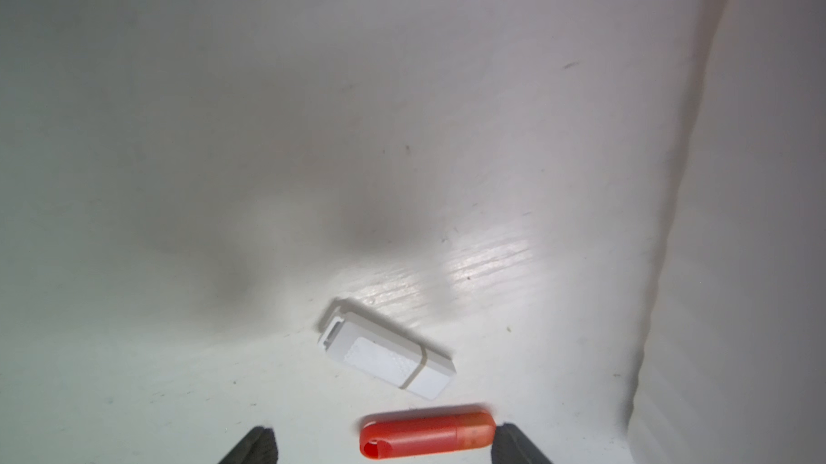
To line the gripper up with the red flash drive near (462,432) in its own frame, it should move 33 mm right and 37 mm down.
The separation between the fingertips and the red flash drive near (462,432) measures 58 mm.
